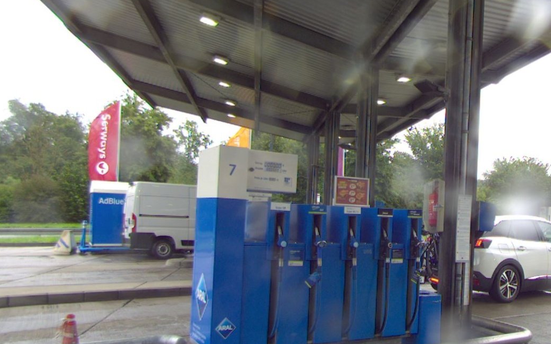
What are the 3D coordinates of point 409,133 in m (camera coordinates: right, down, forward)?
(16.48, -4.63, 63.27)

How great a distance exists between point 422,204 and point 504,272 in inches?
152

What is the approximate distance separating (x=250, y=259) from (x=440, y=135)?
9.46 feet

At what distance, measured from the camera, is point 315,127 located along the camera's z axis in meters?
23.5

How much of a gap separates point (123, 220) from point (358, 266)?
1618 centimetres

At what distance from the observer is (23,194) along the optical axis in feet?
135

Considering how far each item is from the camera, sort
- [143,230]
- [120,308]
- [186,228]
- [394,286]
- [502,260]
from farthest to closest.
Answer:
[143,230]
[502,260]
[120,308]
[394,286]
[186,228]

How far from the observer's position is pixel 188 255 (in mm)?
4664

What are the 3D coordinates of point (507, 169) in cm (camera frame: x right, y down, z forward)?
(3410, -62, 7323)

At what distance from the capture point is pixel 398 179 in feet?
194

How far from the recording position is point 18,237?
24094 millimetres

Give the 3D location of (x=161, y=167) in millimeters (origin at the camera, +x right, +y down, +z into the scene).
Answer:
(-8939, -260, 44789)

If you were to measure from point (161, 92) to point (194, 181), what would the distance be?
1700 cm

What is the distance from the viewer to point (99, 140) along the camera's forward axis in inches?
1110

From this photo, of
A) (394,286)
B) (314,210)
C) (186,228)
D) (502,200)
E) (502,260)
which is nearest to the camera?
(186,228)

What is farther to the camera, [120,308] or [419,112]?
[419,112]

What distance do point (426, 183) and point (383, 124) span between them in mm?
16087

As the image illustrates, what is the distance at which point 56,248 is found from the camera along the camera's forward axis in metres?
19.5

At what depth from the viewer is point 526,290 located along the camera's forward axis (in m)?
9.62

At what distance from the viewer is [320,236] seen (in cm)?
537

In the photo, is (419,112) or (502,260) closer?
(502,260)

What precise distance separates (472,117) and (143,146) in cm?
3985

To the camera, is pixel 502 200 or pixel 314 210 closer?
pixel 314 210
